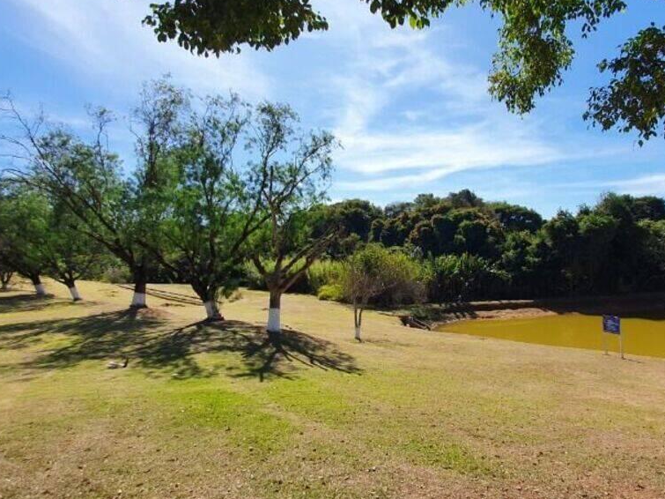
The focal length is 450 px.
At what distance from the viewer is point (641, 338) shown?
2009cm

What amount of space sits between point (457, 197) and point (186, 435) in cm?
6131

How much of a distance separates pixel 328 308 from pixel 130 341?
17.7 m

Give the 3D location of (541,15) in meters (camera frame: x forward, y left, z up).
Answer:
(4.87, -2.33, 2.58)

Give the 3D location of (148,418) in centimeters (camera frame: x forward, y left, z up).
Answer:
(607, 233, -218)

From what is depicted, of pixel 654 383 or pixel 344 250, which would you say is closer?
pixel 654 383

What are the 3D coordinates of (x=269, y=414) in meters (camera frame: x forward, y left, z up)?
(6.26, 0.83, -2.27)

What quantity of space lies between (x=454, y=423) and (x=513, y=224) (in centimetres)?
4380

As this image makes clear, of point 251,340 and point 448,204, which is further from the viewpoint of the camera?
point 448,204

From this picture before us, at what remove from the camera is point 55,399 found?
705 centimetres

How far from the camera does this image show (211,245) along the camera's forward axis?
608 inches

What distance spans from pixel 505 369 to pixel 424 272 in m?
23.6

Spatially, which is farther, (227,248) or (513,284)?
(513,284)

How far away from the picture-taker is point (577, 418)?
6.05 metres

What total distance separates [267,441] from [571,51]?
5692 mm

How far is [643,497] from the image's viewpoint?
3619 millimetres

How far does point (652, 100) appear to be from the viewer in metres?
4.04

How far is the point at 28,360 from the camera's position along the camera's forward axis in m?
10.7

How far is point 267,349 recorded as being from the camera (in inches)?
472

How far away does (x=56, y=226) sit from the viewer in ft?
68.1

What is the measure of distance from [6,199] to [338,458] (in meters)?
24.6

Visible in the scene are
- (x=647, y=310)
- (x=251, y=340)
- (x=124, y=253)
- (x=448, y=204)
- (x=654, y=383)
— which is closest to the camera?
(x=654, y=383)

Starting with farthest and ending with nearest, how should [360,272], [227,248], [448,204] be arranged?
[448,204] → [360,272] → [227,248]
